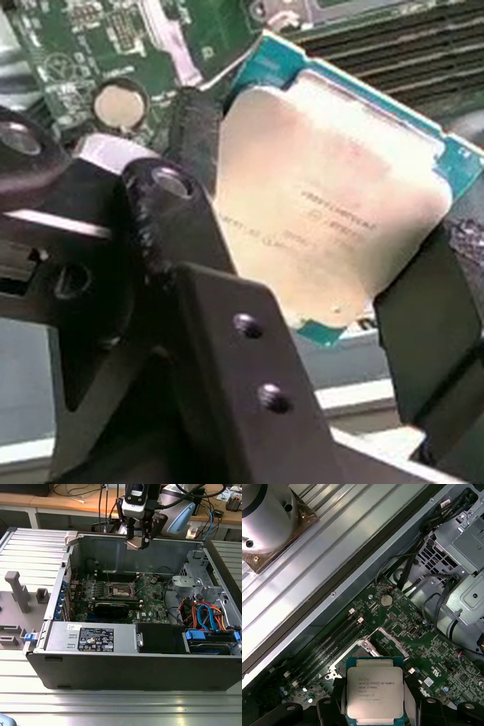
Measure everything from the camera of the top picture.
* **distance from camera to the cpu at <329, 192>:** 0.14 meters
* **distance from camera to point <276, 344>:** 0.09 meters
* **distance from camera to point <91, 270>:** 0.11 meters
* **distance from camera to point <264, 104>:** 0.13 meters
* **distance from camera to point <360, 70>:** 0.33 meters
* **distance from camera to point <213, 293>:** 0.09 meters
